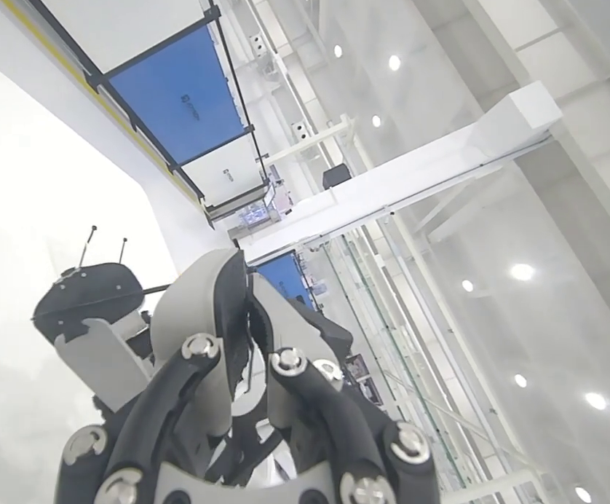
the depth at the surface at column 559, row 348? In meters, please.
=> 3.90
Estimate the camera's range to the surface at column 12, row 441. In meters, please.
=> 0.19
Checking: how far is the surface at column 559, row 348 from the surface at column 12, row 441? In meters, please.
=> 4.76
does the surface at column 392, row 124 exceed 4 m in distance from the camera
=> Yes
Give me the direct distance from the surface at column 378, row 143 to the surface at column 496, row 449. In meters, please.
=> 4.67
Compute the depth of the surface at column 253, row 168 in camera coordinates. In meters, please.
=> 3.51
What's the distance to the surface at column 378, row 143 from the camera position? In meters, please.
=> 5.28
